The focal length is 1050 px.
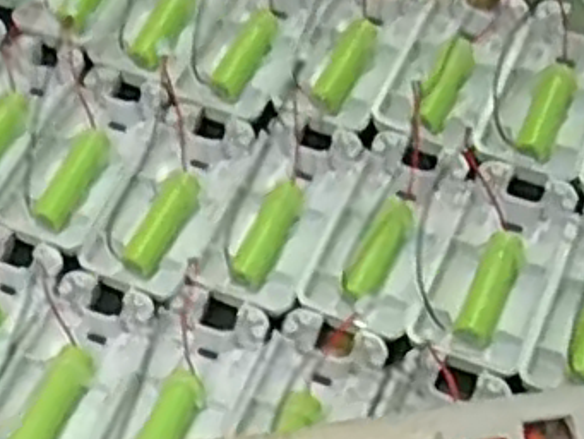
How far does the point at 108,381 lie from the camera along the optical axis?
0.405m

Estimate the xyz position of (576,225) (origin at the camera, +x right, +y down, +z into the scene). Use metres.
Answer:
(0.113, 0.003, 0.437)

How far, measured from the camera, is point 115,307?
1.386 feet

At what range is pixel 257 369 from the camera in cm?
40.4

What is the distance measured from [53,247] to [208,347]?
0.078 m

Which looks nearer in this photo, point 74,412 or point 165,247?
point 74,412

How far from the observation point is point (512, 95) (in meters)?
0.480

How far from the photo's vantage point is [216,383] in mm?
413

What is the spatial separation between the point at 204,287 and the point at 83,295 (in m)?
0.050

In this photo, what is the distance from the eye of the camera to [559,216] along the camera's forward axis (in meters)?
0.443

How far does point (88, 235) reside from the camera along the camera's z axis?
0.433 meters

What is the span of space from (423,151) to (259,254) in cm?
8.6

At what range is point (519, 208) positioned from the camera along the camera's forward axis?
448 mm

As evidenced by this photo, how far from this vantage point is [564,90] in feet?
1.557

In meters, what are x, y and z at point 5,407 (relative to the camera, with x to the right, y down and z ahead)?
(-0.111, 0.072, 0.395)

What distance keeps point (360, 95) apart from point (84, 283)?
15.2 centimetres

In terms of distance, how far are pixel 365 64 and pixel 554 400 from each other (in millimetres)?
229

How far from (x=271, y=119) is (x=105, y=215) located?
0.086m

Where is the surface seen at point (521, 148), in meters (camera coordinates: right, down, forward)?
(0.095, -0.029, 0.457)
